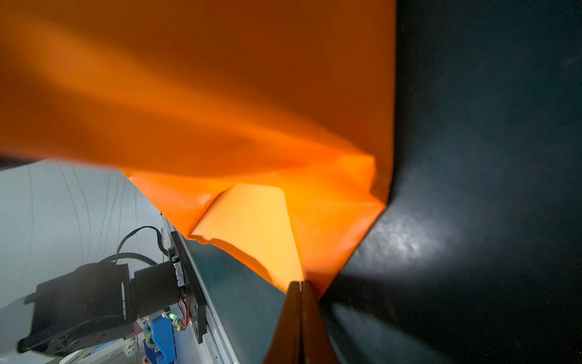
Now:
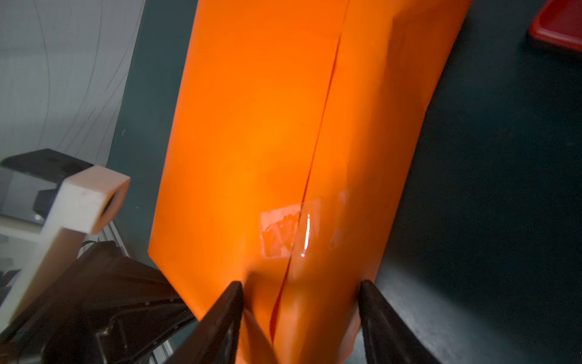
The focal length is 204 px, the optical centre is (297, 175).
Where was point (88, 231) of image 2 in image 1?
moved
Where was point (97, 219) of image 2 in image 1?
moved
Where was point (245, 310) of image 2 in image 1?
moved
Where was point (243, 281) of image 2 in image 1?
moved
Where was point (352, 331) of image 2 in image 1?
moved
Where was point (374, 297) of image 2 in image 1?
on the gripper
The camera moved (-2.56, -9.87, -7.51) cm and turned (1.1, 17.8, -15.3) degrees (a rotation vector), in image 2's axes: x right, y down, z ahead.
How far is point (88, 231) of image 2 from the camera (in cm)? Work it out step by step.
Same point in image 1: it moved, so can't triangulate
Estimated depth ≈ 11.6 cm
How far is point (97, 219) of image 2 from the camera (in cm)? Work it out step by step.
Same point in image 1: it moved, so can't triangulate
Estimated depth ≈ 11.7 cm
